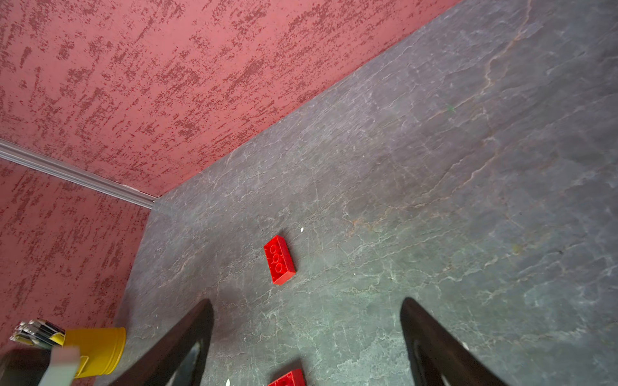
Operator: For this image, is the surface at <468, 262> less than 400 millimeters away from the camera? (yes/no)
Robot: yes
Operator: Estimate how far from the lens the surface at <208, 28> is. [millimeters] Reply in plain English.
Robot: The camera is separated from the surface at <208, 28> by 367 millimeters.
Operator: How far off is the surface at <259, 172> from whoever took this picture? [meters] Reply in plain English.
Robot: The range from the camera to the surface at <259, 172> is 0.491 meters.
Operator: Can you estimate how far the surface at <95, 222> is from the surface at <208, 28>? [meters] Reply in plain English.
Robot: distance from the surface at <208, 28> to the surface at <95, 222> is roughly 0.700 meters
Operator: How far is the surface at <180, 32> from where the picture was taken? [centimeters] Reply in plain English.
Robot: The surface at <180, 32> sits 37.0 centimeters from the camera.
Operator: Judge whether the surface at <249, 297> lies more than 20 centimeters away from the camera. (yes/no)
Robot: yes
